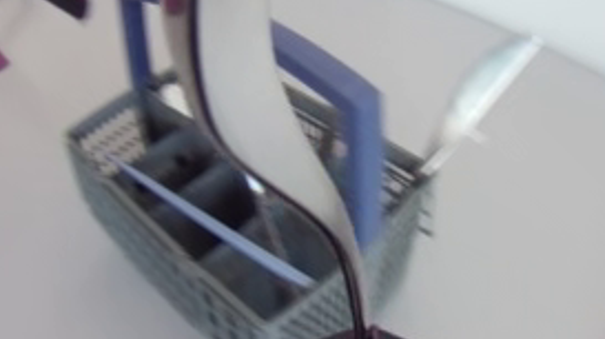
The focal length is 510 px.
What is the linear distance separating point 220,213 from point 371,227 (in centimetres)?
12.1

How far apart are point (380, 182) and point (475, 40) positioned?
512 mm

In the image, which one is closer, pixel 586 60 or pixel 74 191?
pixel 74 191

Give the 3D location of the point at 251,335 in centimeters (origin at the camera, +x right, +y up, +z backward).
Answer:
(-2.7, -8.2, -24.0)

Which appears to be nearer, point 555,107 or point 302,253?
point 302,253

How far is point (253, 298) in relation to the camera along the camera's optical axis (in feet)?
0.939

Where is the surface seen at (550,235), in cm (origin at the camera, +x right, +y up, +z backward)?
(22.3, -5.8, -41.2)

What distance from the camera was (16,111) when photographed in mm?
569

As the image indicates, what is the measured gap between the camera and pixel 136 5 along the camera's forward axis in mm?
317

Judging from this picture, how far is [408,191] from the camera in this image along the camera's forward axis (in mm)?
288

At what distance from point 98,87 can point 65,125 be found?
7.5cm

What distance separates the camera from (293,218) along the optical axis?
29.3 cm

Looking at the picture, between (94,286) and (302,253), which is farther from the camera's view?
(94,286)

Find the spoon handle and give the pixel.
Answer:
(244, 14)

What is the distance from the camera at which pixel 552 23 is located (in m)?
0.649

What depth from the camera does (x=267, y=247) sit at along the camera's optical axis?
0.965 ft

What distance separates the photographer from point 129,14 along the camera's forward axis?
32.0cm

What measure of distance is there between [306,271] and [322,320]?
48 millimetres
